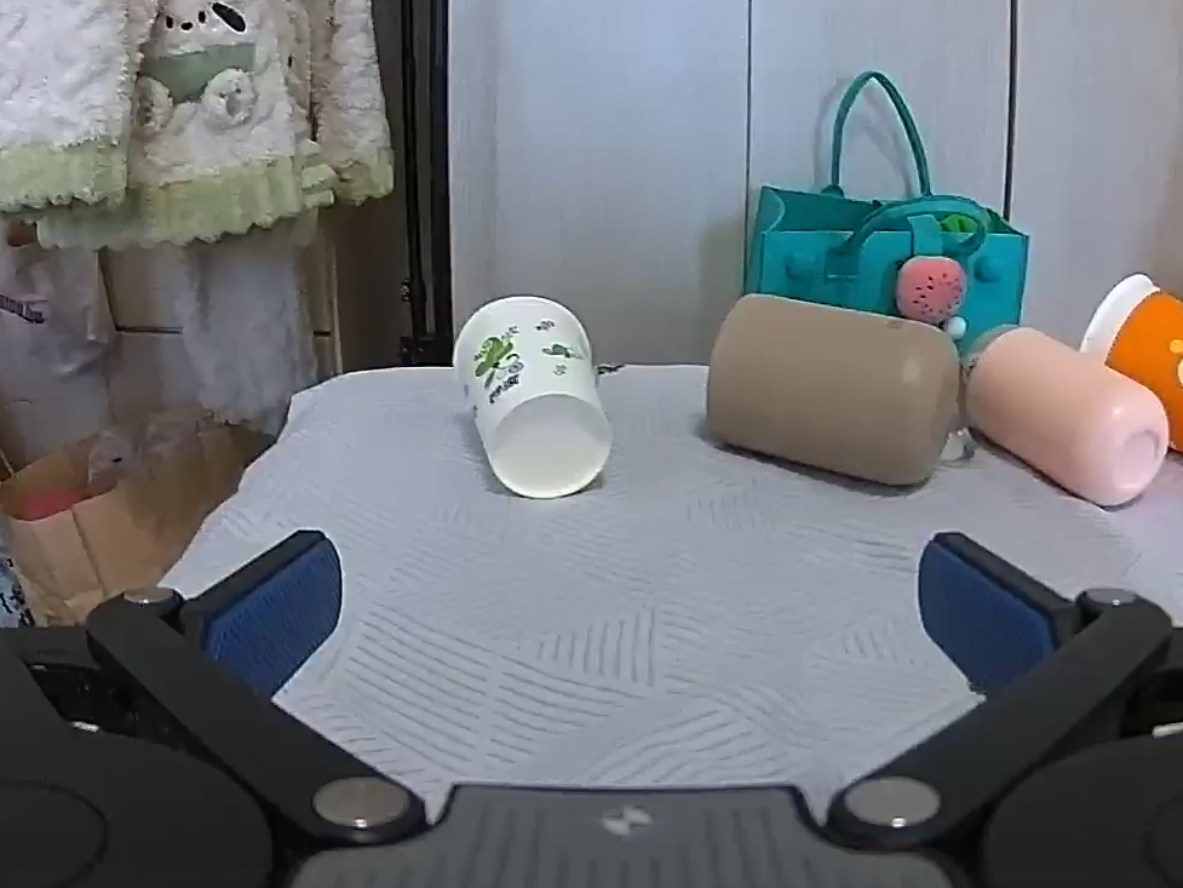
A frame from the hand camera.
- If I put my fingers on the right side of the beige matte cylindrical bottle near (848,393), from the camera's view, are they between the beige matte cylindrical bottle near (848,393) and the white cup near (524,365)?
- No
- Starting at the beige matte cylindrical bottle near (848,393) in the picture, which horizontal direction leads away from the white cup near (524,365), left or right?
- Right
